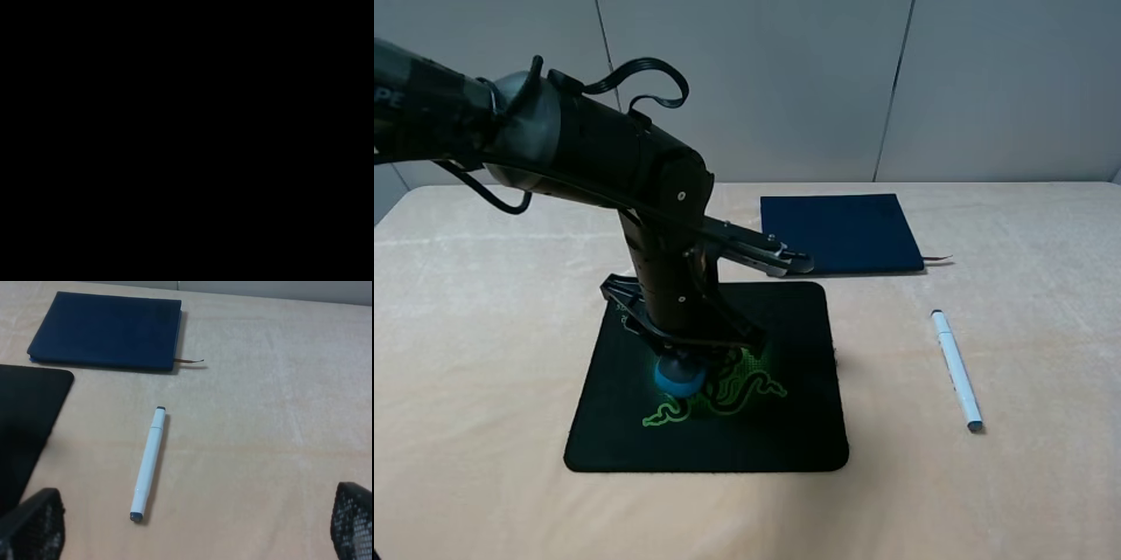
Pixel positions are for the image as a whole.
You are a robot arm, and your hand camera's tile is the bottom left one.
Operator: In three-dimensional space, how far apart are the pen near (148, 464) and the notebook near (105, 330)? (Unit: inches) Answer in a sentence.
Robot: Taking depth into account, the pen near (148, 464) and the notebook near (105, 330) are 10.6 in apart.
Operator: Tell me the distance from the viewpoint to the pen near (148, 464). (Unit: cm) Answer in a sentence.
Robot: From the lens, the pen near (148, 464) is about 36.3 cm away.
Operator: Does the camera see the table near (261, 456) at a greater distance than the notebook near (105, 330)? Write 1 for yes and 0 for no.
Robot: 0
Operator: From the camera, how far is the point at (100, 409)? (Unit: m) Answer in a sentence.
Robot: The z-distance from the camera to the point at (100, 409) is 0.431 m.
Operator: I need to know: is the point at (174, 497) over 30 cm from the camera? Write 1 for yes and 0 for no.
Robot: 1
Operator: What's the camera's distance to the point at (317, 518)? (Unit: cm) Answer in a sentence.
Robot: The depth of the point at (317, 518) is 34.3 cm.
